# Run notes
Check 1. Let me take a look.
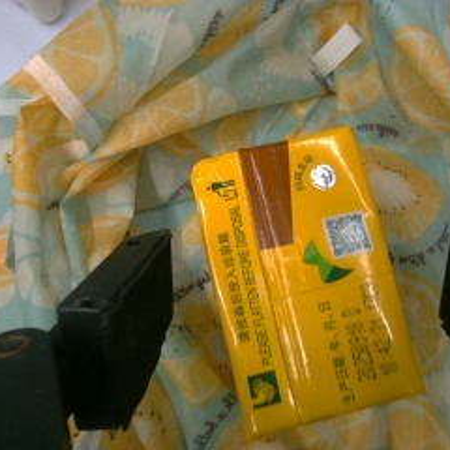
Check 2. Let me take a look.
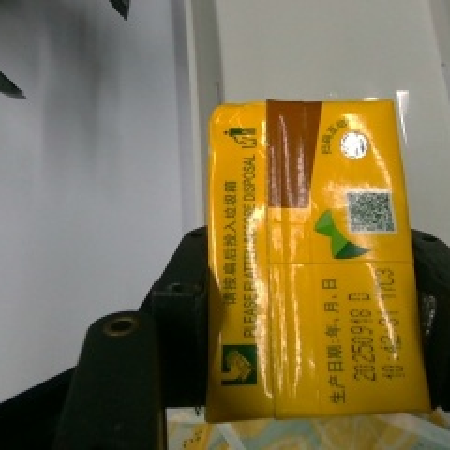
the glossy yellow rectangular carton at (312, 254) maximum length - 6.1 centimetres
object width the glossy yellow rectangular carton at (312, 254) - 3.9 centimetres
